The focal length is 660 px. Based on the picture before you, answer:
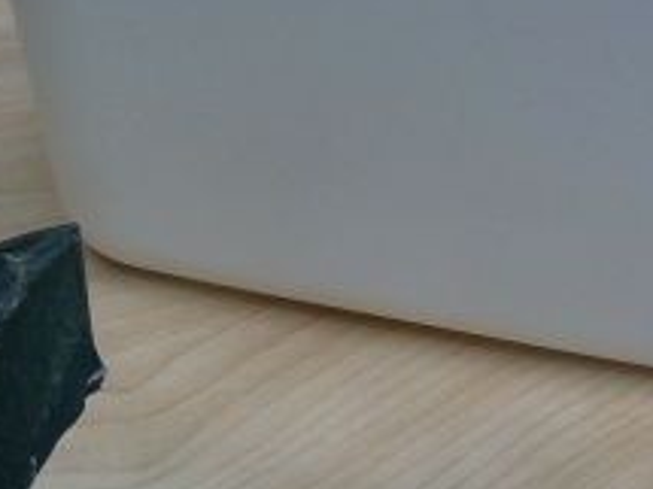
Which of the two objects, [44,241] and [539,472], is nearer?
[44,241]

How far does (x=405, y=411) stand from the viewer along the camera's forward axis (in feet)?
0.615

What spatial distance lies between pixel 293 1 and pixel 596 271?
0.104m

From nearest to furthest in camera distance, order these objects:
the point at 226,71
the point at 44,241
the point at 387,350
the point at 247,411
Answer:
1. the point at 44,241
2. the point at 226,71
3. the point at 247,411
4. the point at 387,350

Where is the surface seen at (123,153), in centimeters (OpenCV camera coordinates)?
(-5.5, -2.5, 18.0)

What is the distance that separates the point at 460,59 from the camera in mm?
138

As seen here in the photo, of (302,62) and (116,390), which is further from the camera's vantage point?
(116,390)

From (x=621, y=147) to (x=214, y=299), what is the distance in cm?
13.0

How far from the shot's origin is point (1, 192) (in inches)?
9.75

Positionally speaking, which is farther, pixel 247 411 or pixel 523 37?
pixel 247 411

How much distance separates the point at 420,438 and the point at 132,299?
0.328 ft

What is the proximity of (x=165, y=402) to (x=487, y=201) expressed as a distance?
10.3cm

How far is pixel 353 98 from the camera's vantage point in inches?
6.02

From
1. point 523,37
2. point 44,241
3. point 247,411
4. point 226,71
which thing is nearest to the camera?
point 44,241

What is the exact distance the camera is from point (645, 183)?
153 mm

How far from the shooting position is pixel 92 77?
0.166m

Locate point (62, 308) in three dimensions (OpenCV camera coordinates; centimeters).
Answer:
(-3.5, 0.8, 8.7)

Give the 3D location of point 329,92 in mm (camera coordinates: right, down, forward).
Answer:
(1, -35, 153)

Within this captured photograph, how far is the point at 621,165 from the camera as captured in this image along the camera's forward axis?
150 mm

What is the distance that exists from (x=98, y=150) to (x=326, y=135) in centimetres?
6.5

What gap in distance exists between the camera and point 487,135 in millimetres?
152

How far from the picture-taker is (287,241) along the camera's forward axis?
189 mm
